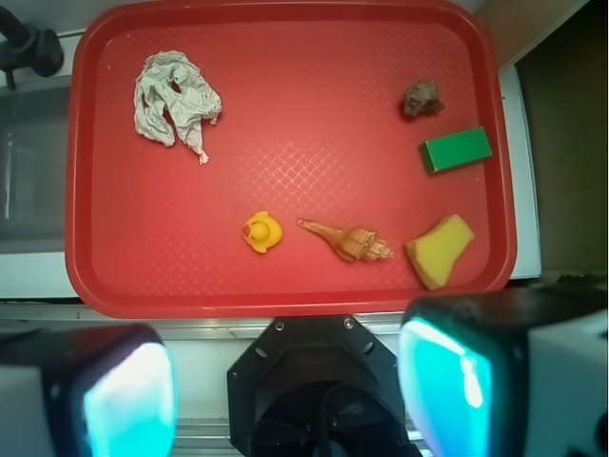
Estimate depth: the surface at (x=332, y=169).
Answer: Roughly 293 mm.
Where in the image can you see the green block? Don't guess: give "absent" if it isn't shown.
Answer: (x=455, y=150)
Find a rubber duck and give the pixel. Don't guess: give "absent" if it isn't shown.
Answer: (x=261, y=231)
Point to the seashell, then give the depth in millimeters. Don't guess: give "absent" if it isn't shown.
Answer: (x=350, y=239), 271 mm
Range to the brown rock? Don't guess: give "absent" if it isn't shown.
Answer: Roughly 271 mm.
